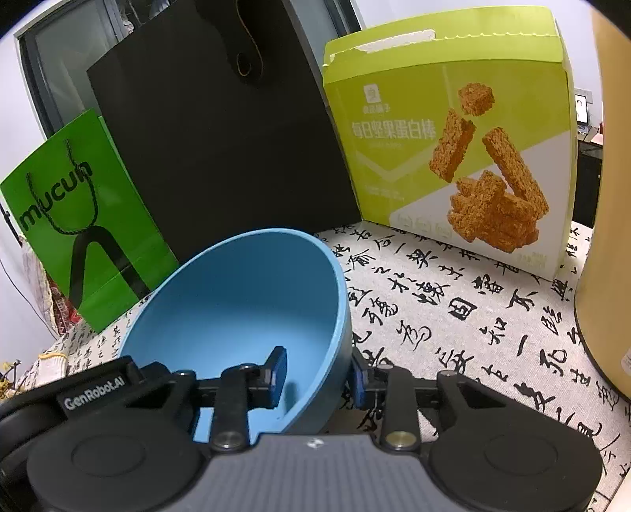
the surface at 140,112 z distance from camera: 247 millimetres
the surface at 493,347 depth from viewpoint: 155 millimetres
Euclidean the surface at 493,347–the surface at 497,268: 78 millimetres
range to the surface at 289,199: 312 millimetres
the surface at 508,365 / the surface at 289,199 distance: 263 millimetres
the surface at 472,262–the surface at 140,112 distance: 374 millimetres
